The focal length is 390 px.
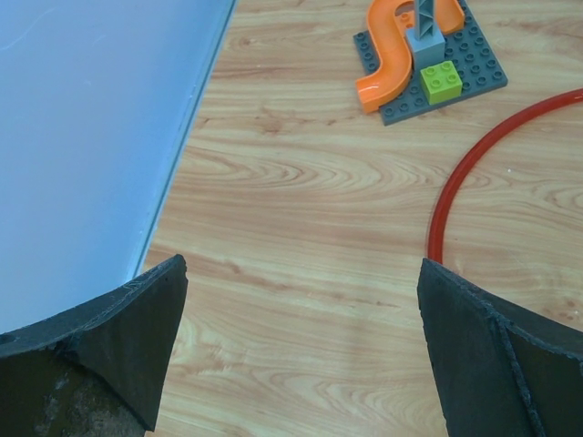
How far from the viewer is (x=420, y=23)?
37.7 centimetres

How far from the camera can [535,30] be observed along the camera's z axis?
402 mm

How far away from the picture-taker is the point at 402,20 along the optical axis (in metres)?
0.422

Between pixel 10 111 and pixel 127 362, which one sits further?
pixel 10 111

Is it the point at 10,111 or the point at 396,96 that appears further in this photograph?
the point at 396,96

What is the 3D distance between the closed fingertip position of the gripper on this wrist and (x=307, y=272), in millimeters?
237

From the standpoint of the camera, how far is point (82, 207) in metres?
0.427

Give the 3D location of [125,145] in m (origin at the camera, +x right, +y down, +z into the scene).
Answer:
(-0.195, -0.086, 0.470)

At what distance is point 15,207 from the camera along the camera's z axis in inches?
14.28

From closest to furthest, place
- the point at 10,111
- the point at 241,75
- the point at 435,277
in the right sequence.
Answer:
1. the point at 435,277
2. the point at 10,111
3. the point at 241,75

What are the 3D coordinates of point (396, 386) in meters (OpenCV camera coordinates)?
(0.088, 0.141, 0.324)

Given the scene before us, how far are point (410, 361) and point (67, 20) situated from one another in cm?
45.0

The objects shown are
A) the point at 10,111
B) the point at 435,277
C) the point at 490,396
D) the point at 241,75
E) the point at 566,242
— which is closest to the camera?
the point at 490,396

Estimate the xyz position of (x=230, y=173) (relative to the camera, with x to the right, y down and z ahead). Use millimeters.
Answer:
(-70, -51, 453)

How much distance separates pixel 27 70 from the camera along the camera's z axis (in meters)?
0.359

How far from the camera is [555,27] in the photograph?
1.301ft

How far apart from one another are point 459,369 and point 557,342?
38 mm

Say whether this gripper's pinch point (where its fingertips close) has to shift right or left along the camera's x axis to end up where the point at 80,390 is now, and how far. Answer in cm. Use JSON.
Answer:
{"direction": "left", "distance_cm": 4.6}

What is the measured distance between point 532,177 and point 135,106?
0.436 meters

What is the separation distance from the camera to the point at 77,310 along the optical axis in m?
0.096

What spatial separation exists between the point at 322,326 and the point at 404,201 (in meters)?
0.143

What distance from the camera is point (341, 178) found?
40.8cm

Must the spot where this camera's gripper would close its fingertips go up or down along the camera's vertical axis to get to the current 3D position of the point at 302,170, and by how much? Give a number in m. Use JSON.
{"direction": "up", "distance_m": 0.070}

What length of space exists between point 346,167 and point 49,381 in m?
0.366

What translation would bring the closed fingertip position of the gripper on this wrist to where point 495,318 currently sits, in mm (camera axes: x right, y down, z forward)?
(44, 4, -59)

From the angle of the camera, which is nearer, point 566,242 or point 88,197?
point 566,242

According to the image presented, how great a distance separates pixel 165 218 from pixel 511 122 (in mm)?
377
